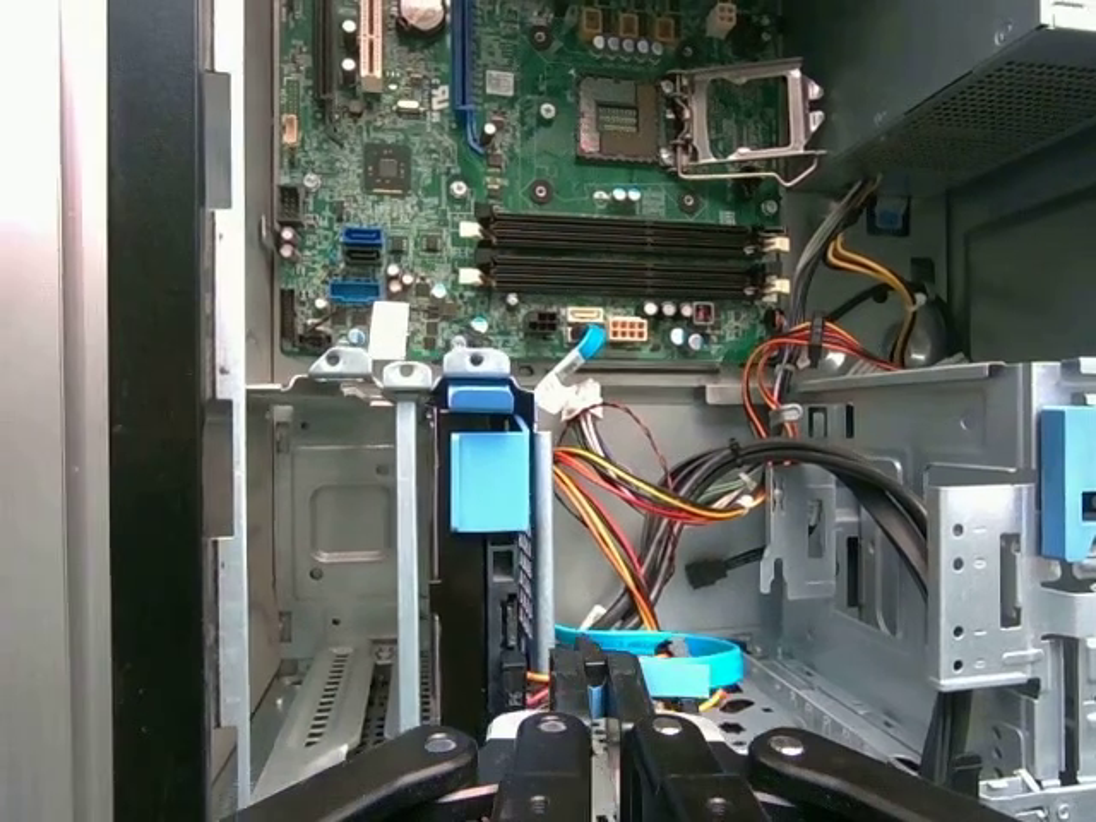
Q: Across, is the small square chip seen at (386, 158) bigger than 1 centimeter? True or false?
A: True.
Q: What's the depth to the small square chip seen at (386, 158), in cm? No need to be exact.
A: 31 centimeters.
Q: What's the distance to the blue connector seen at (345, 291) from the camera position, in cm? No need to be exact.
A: 30 centimeters.
